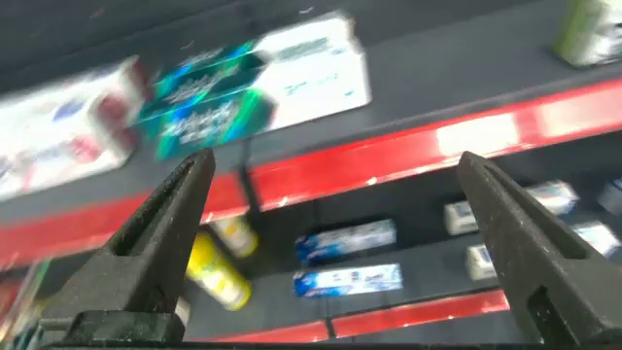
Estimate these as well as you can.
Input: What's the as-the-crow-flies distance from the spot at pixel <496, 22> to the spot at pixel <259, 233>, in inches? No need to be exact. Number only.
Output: 24
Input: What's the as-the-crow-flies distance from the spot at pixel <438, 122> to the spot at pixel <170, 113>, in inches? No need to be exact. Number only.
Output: 10
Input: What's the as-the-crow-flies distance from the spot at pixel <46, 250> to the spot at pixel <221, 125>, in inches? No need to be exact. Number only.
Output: 9
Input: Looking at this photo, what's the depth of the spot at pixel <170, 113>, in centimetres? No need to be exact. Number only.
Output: 29
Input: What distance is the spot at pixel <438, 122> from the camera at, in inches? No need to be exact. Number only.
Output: 11
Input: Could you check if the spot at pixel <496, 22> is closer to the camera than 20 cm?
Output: nope
